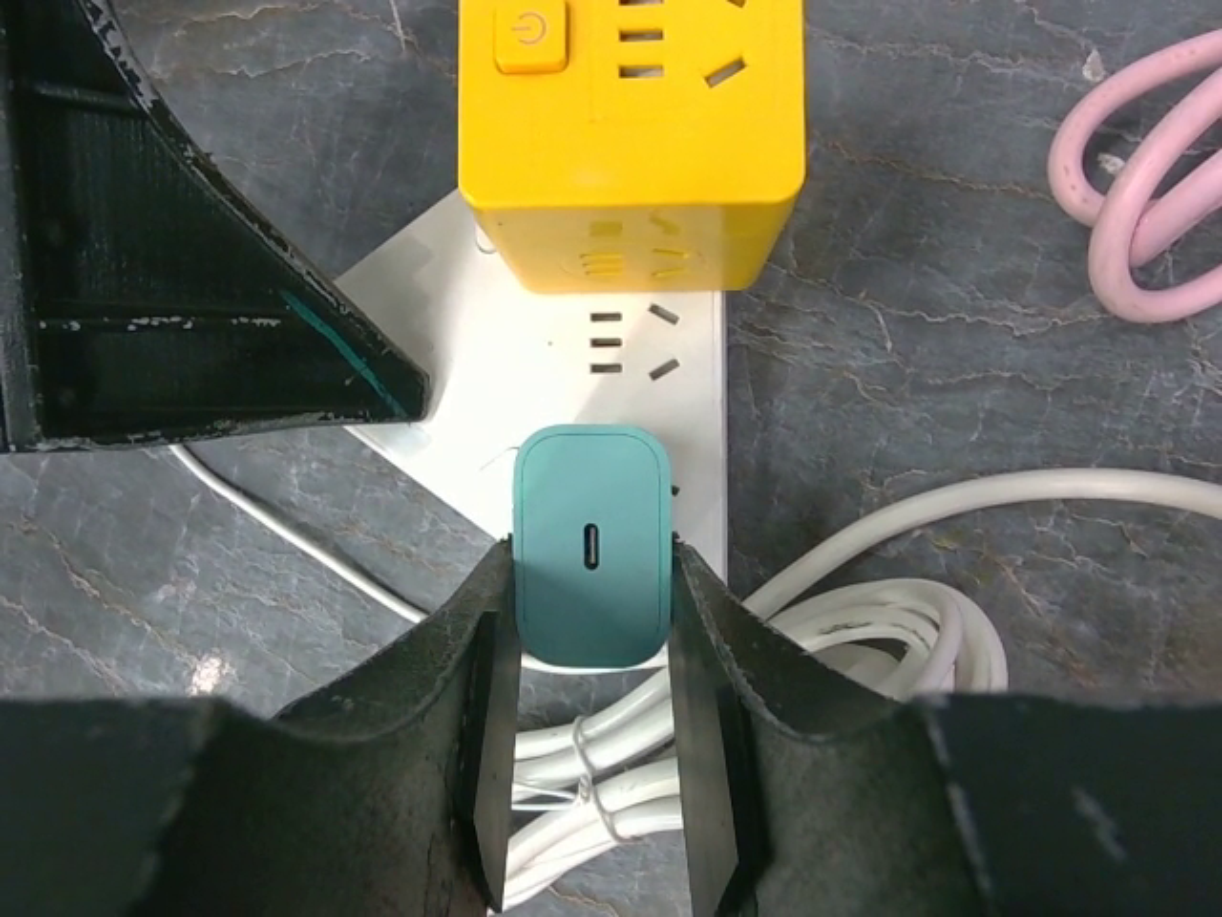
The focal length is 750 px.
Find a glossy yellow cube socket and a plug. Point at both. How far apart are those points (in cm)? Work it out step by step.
Glossy yellow cube socket: at (631, 115), depth ≈ 12.6 cm
Plug: at (592, 512), depth ≈ 13.0 cm
Gap in the image plane ≈ 6.8 cm
Depth gap = 13.0 - 12.6 = 0.4 cm
Straight-line distance = √(gap in the image plane² + depth gap²) = √(6.8² + 0.4²) = 6.8 cm
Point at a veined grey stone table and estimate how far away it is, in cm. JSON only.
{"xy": [917, 325], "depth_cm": 19.5}
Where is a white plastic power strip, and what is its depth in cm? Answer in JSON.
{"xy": [640, 344], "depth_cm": 18.4}
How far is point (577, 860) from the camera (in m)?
0.189
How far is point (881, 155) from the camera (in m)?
0.200
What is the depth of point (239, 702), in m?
0.257
